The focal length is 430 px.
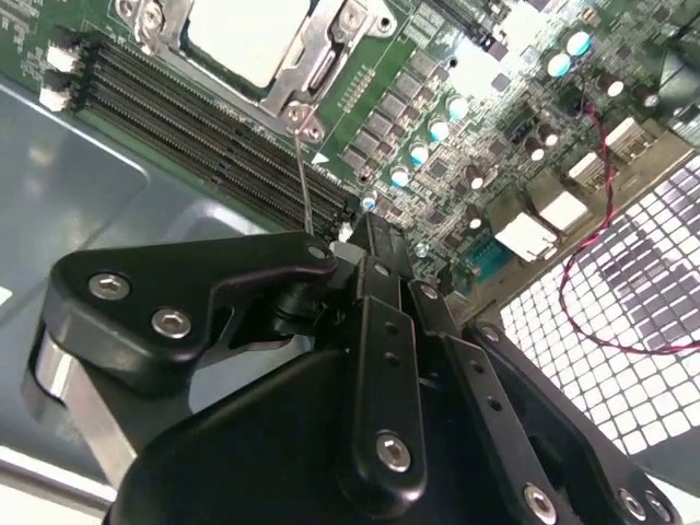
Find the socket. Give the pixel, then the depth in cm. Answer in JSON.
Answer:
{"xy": [187, 120], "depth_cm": 20.9}

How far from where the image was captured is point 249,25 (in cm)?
17.5

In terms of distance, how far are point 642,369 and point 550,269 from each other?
67 millimetres

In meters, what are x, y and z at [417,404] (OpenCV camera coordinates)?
(0.012, 0.025, 0.074)

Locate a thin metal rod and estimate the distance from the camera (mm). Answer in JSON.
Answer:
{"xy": [301, 163], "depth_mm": 214}

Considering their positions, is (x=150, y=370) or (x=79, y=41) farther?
(x=79, y=41)

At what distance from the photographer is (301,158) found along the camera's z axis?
0.699ft

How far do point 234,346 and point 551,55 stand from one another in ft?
0.543

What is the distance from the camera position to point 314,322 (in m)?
0.112

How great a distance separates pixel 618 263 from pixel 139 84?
0.720 feet

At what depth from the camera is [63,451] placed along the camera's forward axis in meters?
0.117

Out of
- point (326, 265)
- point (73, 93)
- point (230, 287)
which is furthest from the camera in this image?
point (73, 93)

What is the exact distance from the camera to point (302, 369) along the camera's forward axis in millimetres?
80

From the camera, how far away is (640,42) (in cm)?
17.0

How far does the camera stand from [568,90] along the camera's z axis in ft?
0.600

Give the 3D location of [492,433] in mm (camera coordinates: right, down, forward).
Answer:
(25, 30, 74)

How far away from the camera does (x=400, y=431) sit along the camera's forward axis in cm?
6.7

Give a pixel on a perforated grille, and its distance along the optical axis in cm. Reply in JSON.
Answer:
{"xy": [634, 317], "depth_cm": 14.5}

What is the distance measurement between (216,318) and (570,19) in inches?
6.88

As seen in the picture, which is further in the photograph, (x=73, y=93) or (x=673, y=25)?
(x=73, y=93)
